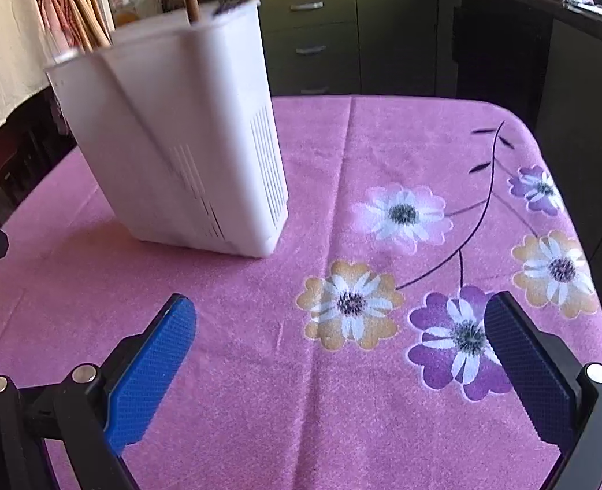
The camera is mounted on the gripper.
the surface at (480, 140) behind the surface at (207, 485) (depth)	0.160 meters
distance from camera to the surface at (51, 367)	0.199 meters
the surface at (246, 328) depth from viewpoint	0.208 meters
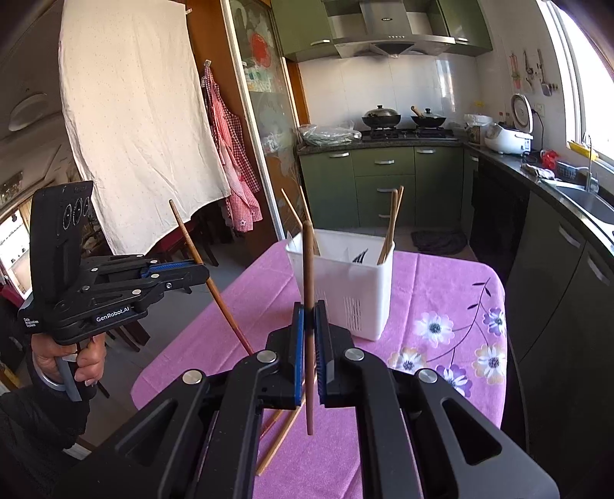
distance from camera to the surface at (290, 169)	1.633 meters
the surface at (416, 154) depth from viewpoint	1.471 meters
